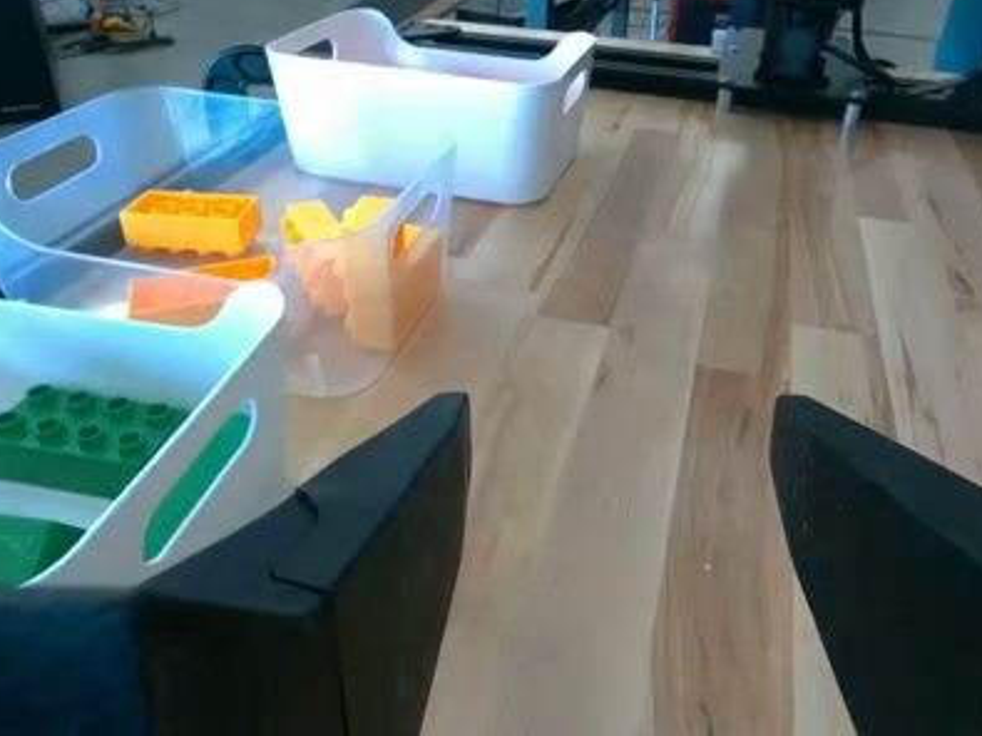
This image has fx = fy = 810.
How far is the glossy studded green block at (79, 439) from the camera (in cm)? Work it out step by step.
Physical span ≈ 3.6 cm
Endpoints: (71, 491), (87, 393)
Span in pixels = sqrt((87 - 71)^2 + (491 - 393)^2) = 99 px
Depth = focal length * physical span / span in pixels = 810 * 3.6 / 99 = 29.5 cm
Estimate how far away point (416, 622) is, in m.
0.079
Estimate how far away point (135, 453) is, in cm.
28.3
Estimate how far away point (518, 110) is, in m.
0.477
